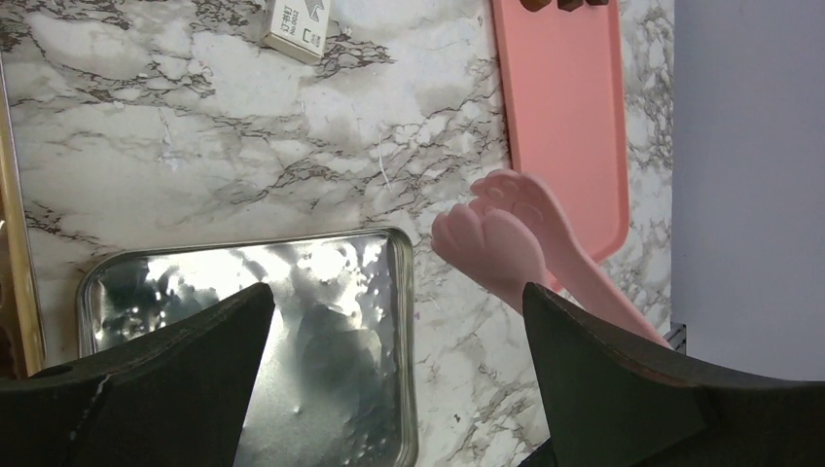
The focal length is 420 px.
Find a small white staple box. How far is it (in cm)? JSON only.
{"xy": [296, 23], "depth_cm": 22.2}
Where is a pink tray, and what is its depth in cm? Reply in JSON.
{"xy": [559, 46], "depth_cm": 41.5}
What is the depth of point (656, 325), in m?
0.659
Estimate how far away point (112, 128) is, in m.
0.185
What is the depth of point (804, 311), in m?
0.600
